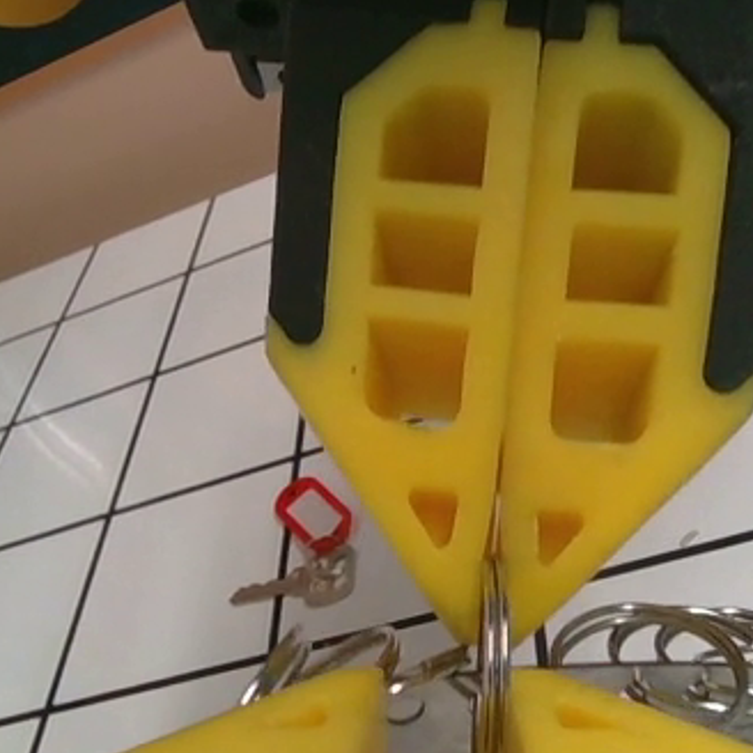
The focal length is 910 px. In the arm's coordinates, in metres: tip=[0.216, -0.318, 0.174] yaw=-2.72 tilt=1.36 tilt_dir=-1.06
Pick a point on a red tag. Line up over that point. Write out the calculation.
Red tag: pixel (308, 510)
Going straight down, the gripper lands: below the picture
Offset right in the picture ≈ -0.124 m
Offset up in the picture ≈ 0.202 m
Picture right, in the arm's axes = (cos(yaw), sin(yaw)) = (cos(-2.72), sin(-2.72)) = (-0.912, -0.409)
Picture up, in the arm's axes = (-sin(yaw), cos(yaw)) = (0.409, -0.912)
Move = offset right · picture right + offset up · picture up = -0.124 · (-0.912, -0.409) + 0.202 · (0.409, -0.912) = (0.196, -0.134) m
New position = tip + move = (0.216, -0.318) + (0.196, -0.134) = (0.412, -0.452) m
Length of the move = √(0.196² + (-0.134)²) = 0.237 m
Lined up before moving (within 0.02 m)? 0.237 ≥ 0.02, so no
